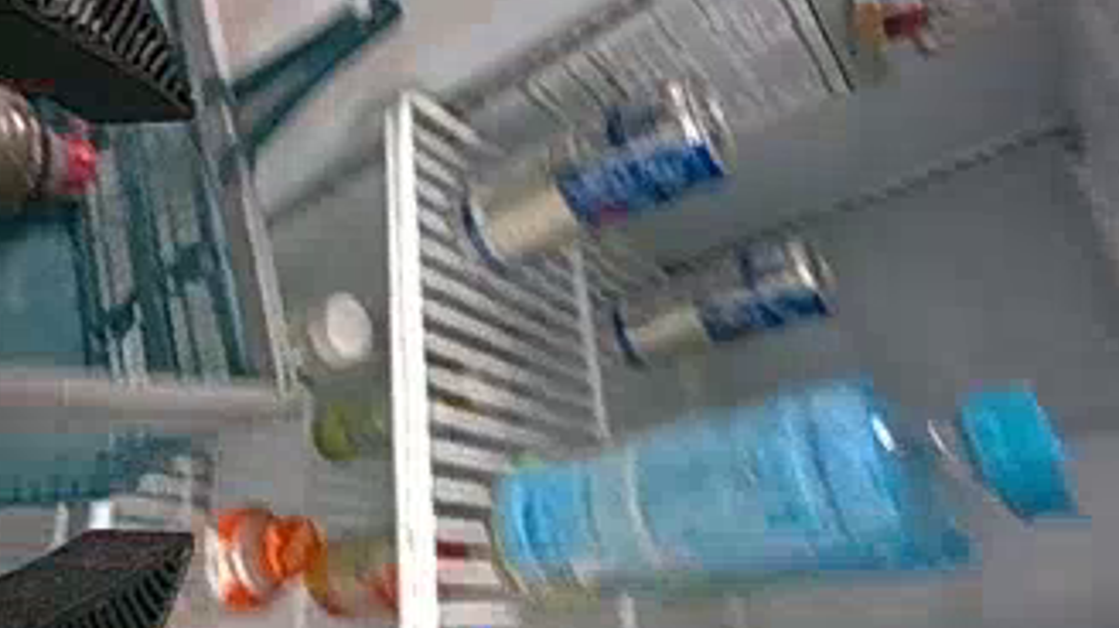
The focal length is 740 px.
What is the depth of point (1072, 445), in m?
0.437
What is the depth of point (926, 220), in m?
0.521
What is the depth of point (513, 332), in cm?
40.6
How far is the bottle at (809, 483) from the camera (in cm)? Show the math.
Real span: about 20.1 cm
Edges: (495, 515), (1062, 458)
Apparent span = sqrt((1062 - 495)^2 + (515 - 458)^2) = 570 px
Depth = focal length * real span / apparent span = 740 * 20.1 / 570 = 26.1 cm
